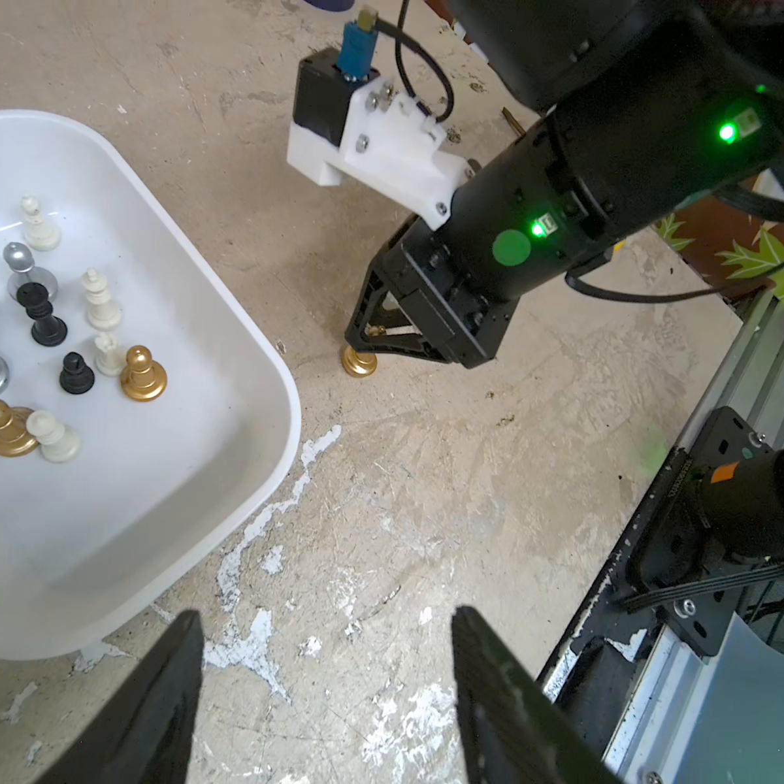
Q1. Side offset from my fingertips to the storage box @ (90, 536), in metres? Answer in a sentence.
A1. To be in line with the storage box @ (90, 536), the fingertips should slide 0.126 metres left.

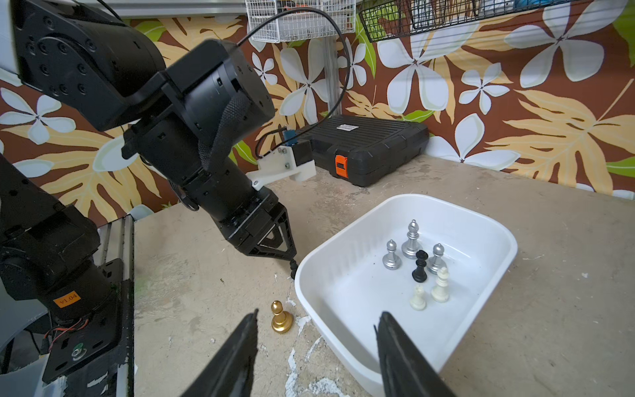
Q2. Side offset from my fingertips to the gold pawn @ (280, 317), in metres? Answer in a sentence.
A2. To be in line with the gold pawn @ (280, 317), the fingertips should slide 0.044 metres left.

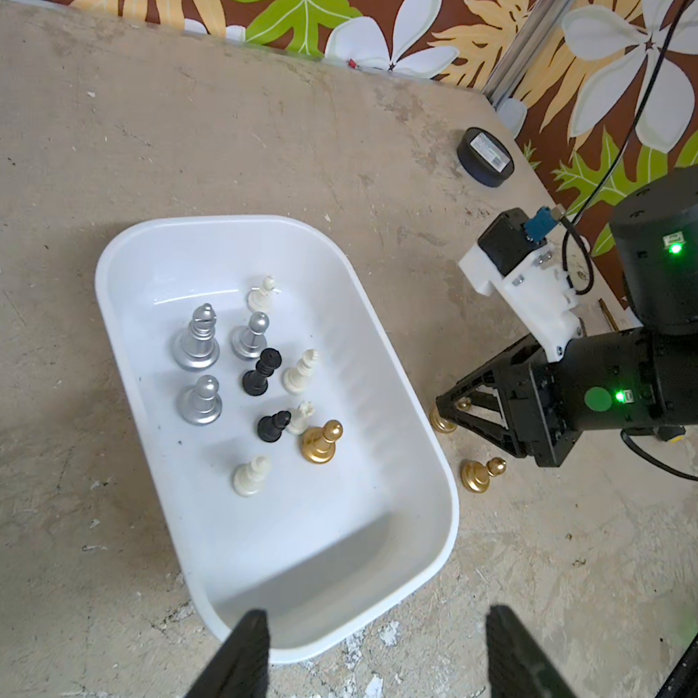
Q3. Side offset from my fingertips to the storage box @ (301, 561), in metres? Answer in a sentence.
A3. To be in line with the storage box @ (301, 561), the fingertips should slide 0.052 metres left.

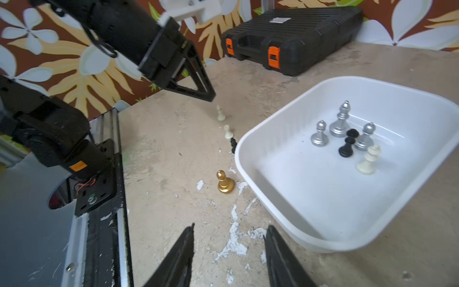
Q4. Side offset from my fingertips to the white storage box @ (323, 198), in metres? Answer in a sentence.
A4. To be in line with the white storage box @ (323, 198), the fingertips should slide 0.123 metres right.

